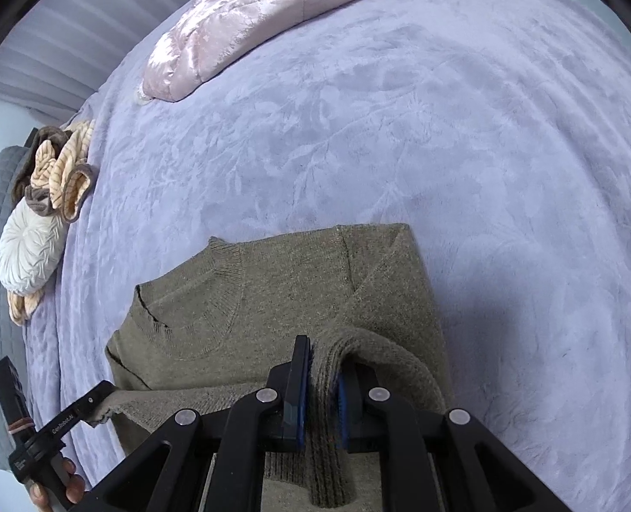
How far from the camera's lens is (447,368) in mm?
127

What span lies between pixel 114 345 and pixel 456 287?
0.40 meters

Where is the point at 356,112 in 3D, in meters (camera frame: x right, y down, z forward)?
(0.031, -0.111, 0.180)

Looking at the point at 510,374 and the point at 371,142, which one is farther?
the point at 371,142

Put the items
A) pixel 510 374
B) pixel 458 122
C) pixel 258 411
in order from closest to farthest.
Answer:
pixel 258 411 < pixel 510 374 < pixel 458 122

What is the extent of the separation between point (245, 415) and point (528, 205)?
0.618ft

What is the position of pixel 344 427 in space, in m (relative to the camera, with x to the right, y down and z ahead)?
(0.009, 0.052, 0.067)

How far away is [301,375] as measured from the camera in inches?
3.42

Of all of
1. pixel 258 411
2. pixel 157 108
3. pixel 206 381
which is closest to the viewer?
pixel 258 411

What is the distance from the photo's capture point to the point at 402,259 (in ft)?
0.48

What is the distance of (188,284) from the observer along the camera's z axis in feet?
0.72

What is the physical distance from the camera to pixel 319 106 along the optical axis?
19.4 centimetres

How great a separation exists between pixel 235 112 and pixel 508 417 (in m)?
0.35

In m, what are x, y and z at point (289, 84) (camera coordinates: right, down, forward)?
(-0.025, -0.167, 0.215)

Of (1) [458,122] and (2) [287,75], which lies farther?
(2) [287,75]

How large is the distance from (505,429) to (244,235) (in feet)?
0.77

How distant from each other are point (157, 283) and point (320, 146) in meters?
0.21

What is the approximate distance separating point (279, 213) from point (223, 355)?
122 millimetres

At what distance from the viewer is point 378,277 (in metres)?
0.15

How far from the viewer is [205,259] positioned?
0.21 meters

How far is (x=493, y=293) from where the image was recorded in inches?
5.09

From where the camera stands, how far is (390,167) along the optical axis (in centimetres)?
16.4

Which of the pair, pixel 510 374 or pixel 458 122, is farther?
pixel 458 122
